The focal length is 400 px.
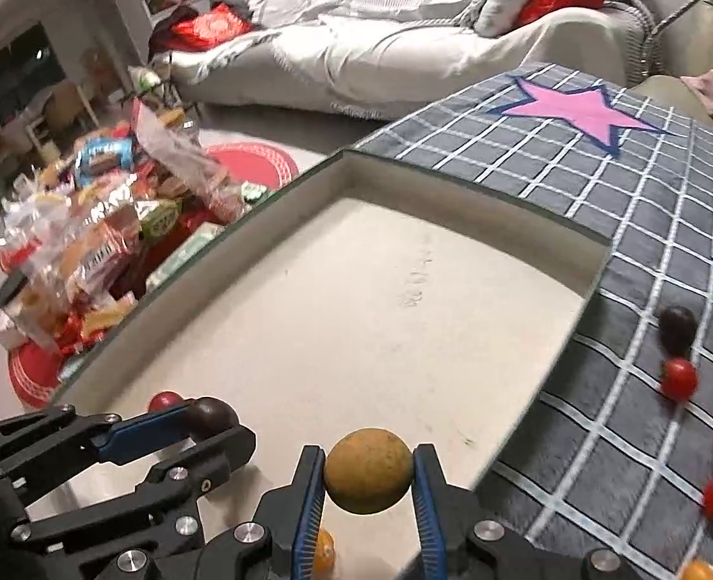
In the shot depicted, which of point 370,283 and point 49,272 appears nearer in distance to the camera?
point 370,283

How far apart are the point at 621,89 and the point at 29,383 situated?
1.091 metres

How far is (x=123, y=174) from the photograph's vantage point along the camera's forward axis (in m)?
0.643

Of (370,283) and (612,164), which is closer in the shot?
(370,283)

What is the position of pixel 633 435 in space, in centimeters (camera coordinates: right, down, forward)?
(13.3, 6.3, 14.5)

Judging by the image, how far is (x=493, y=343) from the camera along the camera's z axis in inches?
7.62

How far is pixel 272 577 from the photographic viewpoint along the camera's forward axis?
5.9 centimetres

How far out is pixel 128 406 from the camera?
209 mm

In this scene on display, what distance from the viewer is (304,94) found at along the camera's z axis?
150.4 cm

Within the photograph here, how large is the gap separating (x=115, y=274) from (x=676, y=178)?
2.353 feet

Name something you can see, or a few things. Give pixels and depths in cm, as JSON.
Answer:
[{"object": "tan round fruit", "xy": [368, 479], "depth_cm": 9.8}]

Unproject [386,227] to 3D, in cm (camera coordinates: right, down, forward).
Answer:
(2.0, -4.3, 27.1)

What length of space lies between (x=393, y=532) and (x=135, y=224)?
587 millimetres

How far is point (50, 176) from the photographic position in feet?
2.459

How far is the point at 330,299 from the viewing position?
0.235 metres

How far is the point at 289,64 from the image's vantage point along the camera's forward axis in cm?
142.1

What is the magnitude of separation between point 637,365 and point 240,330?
229mm

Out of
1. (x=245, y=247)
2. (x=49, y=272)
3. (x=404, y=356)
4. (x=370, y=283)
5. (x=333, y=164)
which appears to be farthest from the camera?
(x=49, y=272)
